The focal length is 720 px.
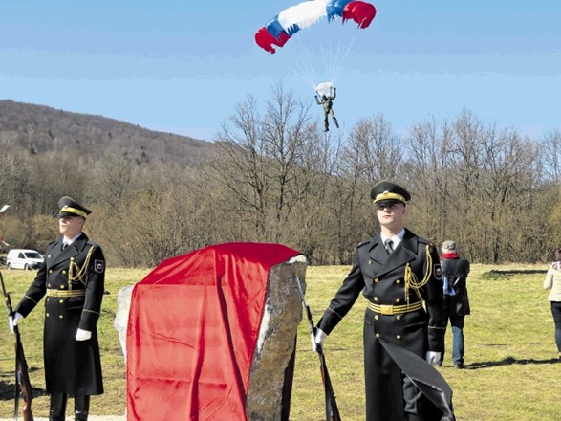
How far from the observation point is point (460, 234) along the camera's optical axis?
51066 mm

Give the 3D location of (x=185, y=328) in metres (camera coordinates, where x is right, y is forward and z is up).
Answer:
(-0.78, 5.93, -0.97)

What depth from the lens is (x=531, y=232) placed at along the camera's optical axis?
4867 cm

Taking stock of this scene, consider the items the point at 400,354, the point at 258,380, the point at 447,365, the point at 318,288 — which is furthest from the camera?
the point at 318,288

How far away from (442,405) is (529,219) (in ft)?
155

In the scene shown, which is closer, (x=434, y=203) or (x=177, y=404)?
(x=177, y=404)

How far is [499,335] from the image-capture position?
14207mm

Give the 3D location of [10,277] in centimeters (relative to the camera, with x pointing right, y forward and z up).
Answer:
(-1114, 2968, -278)

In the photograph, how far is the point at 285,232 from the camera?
151 feet

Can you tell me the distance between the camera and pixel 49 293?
6.42m

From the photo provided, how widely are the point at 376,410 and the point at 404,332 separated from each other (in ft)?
1.95

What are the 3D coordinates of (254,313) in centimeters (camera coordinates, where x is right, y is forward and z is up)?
(-21, 589, -84)

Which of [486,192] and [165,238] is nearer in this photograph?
[165,238]

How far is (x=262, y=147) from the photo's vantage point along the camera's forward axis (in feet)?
172

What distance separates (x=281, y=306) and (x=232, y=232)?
42.9 metres

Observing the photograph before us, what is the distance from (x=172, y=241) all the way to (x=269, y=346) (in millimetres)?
36969

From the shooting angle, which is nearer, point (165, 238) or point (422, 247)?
point (422, 247)

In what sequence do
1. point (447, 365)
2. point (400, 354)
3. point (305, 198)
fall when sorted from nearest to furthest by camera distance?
1. point (400, 354)
2. point (447, 365)
3. point (305, 198)

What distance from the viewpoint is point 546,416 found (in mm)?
7581

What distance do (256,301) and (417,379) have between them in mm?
1614

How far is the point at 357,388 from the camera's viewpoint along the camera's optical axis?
29.5 ft

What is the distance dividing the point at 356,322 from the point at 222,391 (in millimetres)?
10353

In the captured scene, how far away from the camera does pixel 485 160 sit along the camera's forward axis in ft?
180
